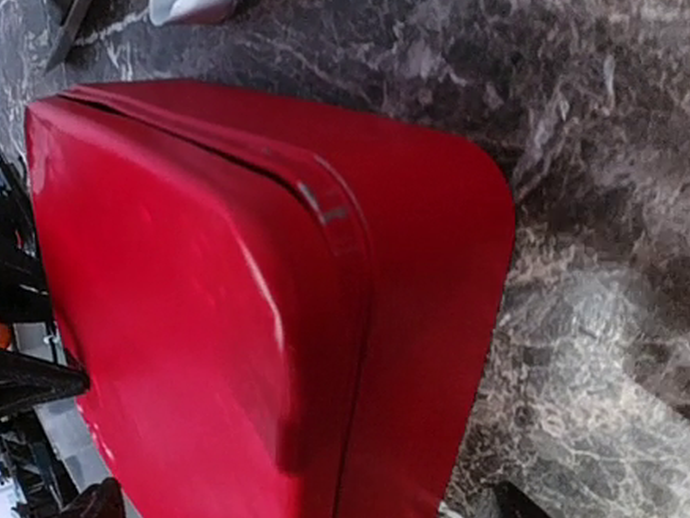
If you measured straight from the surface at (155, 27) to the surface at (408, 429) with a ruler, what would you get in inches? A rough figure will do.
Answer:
About 9 inches.
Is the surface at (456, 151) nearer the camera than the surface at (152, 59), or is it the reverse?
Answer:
The surface at (456, 151).
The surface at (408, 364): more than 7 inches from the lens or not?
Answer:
No.
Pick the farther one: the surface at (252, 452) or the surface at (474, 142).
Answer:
The surface at (474, 142).
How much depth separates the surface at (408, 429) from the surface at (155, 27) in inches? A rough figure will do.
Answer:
About 4 inches.
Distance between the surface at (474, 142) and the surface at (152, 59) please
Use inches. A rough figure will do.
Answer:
About 7 inches.
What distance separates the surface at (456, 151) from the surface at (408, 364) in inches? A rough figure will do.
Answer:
About 2 inches.
